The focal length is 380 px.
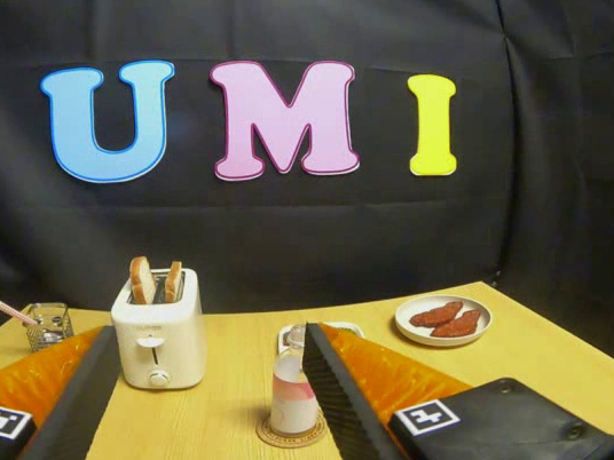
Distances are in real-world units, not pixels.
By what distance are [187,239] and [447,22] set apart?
39.79 inches

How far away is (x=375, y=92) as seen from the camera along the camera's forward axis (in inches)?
34.31

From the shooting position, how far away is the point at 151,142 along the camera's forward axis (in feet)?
2.397

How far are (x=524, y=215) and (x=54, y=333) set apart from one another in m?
1.285

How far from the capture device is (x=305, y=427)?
1.397ft

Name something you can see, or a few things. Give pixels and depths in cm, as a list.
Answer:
- coaster (291, 435): 42.3 cm

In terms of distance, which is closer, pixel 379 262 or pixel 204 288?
pixel 204 288

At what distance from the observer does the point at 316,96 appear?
824mm

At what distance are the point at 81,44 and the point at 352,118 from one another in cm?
67.1

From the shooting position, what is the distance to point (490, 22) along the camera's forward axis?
0.959 meters

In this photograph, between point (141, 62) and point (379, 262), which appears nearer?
point (141, 62)

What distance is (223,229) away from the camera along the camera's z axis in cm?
82.7

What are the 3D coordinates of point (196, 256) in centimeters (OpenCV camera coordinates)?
(-24.6, 7.4, 82.2)

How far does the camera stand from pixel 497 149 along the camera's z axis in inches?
41.20

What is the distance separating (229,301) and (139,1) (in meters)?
0.848

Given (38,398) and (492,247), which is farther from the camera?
(492,247)

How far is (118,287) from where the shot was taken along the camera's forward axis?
0.782 metres

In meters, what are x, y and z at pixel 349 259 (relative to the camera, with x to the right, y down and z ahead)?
(0.110, 0.086, 0.948)
